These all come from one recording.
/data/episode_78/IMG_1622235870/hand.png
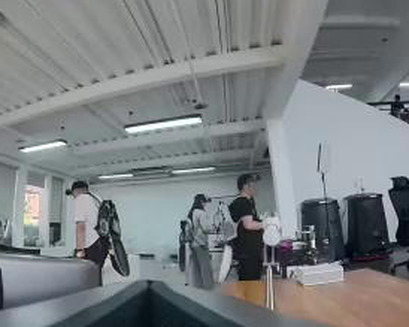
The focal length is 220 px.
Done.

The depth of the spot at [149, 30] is 2.08 meters.
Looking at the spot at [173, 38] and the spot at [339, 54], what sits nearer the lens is the spot at [173, 38].
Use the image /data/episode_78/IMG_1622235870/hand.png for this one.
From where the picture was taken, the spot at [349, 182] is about 4.11 meters away.
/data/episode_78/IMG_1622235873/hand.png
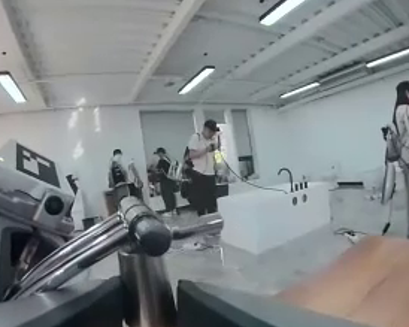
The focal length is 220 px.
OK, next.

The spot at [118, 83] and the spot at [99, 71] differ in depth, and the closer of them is the spot at [99, 71].
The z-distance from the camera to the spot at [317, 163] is 5.97 meters.
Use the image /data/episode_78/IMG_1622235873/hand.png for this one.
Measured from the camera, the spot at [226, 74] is 5.02 meters away.
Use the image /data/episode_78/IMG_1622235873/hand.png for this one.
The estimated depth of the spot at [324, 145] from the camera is 5.86 meters.
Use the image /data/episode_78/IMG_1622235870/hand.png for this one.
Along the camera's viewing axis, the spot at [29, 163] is 4.59 meters out.
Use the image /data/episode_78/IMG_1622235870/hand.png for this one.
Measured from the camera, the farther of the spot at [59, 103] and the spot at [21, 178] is the spot at [21, 178].
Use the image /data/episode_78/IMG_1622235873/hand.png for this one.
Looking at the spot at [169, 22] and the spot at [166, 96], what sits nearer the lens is the spot at [169, 22].
